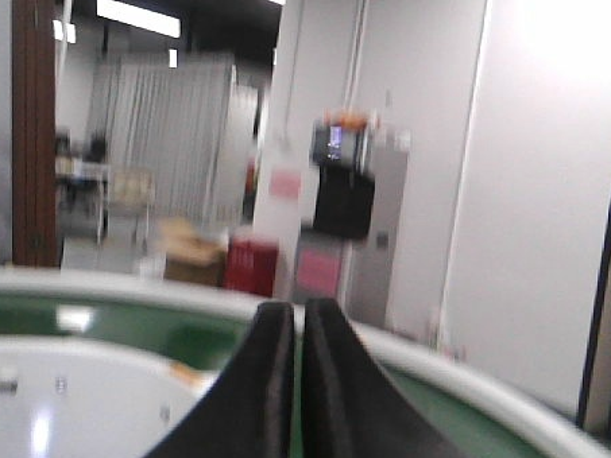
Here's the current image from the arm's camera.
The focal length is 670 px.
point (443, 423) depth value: 116 centimeters
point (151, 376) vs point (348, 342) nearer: point (348, 342)
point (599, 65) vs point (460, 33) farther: point (460, 33)
